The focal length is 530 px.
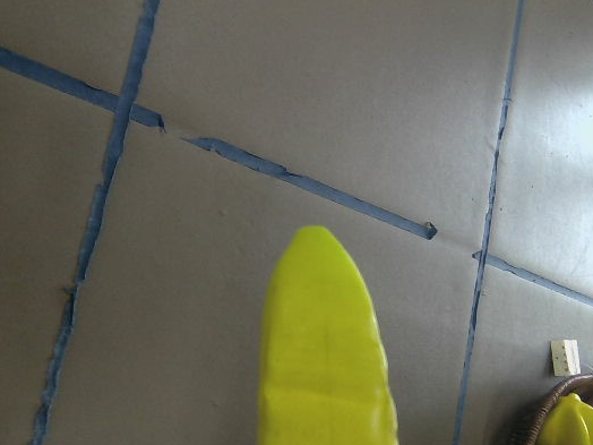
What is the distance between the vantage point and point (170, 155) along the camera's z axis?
1.071 feet

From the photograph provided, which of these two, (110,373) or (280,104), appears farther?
(280,104)

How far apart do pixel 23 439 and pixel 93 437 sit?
0.038m

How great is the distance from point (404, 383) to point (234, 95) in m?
0.291

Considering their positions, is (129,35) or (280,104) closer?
(129,35)

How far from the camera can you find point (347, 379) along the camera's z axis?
5.22 inches

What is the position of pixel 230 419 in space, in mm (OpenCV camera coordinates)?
(-45, 134, 355)

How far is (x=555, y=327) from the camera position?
0.652m

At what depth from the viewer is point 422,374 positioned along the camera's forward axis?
48.8cm

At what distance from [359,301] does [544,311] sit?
56.7 centimetres

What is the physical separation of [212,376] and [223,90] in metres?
0.190

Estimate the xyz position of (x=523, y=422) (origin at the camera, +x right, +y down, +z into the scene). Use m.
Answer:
(0.240, 0.212, 0.561)

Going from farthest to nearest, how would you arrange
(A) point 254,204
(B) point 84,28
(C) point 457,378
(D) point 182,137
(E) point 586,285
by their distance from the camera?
(E) point 586,285 → (C) point 457,378 → (A) point 254,204 → (D) point 182,137 → (B) point 84,28

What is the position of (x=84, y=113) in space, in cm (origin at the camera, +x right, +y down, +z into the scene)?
(-11.9, -6.1, 29.3)

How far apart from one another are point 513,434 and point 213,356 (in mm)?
391

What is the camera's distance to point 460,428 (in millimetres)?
523

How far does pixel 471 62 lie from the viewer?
53.6 cm

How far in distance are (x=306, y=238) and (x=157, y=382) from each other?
202mm

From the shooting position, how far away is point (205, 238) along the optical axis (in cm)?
34.2

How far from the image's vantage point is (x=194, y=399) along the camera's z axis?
338 mm

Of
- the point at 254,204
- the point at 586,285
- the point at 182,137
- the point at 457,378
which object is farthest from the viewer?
the point at 586,285

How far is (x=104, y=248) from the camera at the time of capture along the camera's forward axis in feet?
0.987

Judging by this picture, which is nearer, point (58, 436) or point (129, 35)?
point (58, 436)
